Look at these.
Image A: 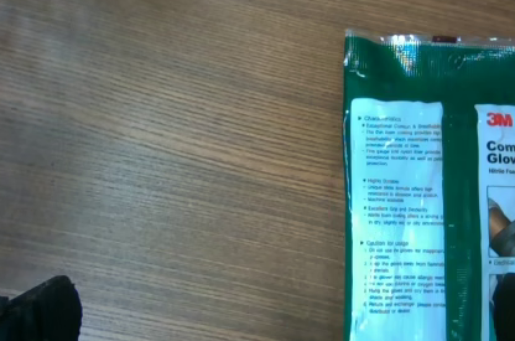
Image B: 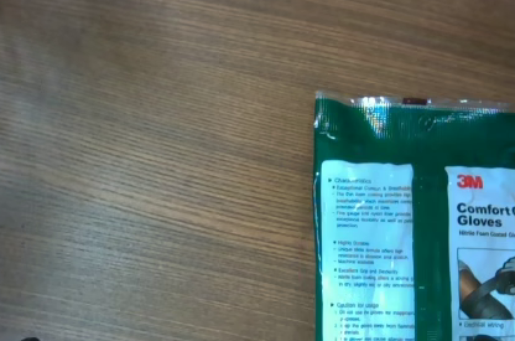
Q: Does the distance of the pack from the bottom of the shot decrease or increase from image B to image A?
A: Increase.
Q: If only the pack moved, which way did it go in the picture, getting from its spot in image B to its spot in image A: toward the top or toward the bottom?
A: Toward the top.
